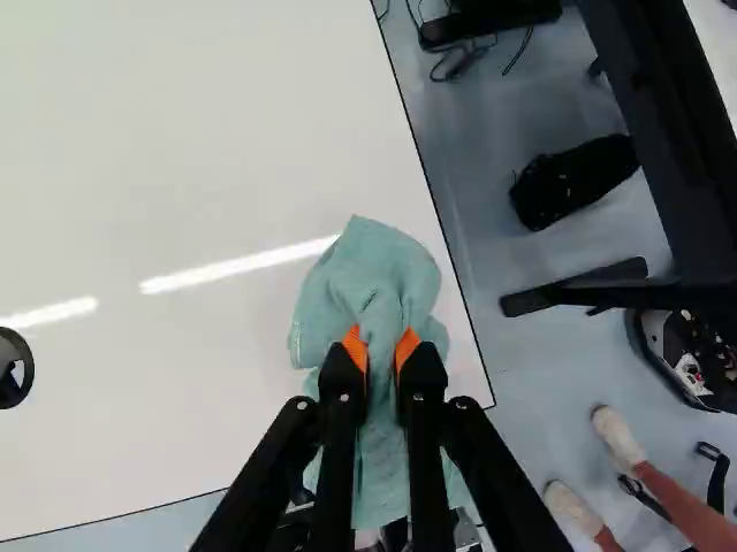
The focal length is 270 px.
[request] Depth of the surface at <202, 408> from the viewer in millimeters? Digits only.
[reply] 284
[request] how much deeper in the frame is the surface at <595, 82> than the surface at <660, 477>
Answer in millimeters. Digits only.
[reply] 275
[request] I want the one farther from the camera, the surface at <608, 343> or the surface at <188, 459>.
[reply] surface at <608, 343>
[request] I want to know how far the surface at <185, 232> is from the camera. Answer in millimeters. Digits only.
[reply] 287
[request] how far between the surface at <595, 82> and the surface at <608, 343>
Answer in millimeters. Digits only.
[reply] 1083
[request] How far off is the surface at <660, 477> from the surface at <198, 413> in millimeters? Digits only.
[reply] 1304
[request] How far into the scene is the surface at <198, 413>, counting from the camera in millimeters? Digits only.
[reply] 284
